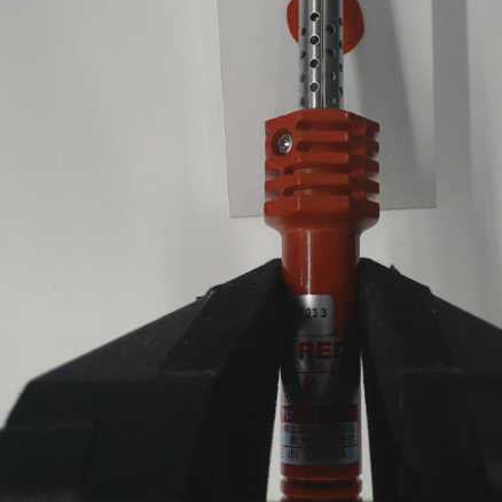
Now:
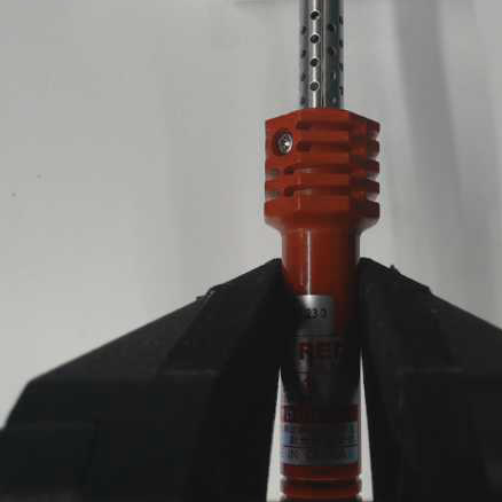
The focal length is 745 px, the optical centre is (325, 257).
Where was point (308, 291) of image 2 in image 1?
moved
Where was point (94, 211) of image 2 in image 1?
hidden
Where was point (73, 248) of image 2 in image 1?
hidden
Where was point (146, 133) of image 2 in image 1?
hidden
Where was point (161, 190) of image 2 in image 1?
hidden
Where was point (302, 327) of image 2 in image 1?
moved
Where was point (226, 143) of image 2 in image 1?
hidden
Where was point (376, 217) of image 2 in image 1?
on the gripper
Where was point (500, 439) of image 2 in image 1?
on the gripper
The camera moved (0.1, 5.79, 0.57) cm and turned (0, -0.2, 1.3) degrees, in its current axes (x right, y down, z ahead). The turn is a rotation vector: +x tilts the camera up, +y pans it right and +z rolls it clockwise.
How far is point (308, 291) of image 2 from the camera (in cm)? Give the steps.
In image 1: it moved, so can't triangulate
Depth ≈ 14.9 cm
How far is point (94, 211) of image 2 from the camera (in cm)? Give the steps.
In image 1: hidden, so can't triangulate
Depth ≈ 21.0 cm
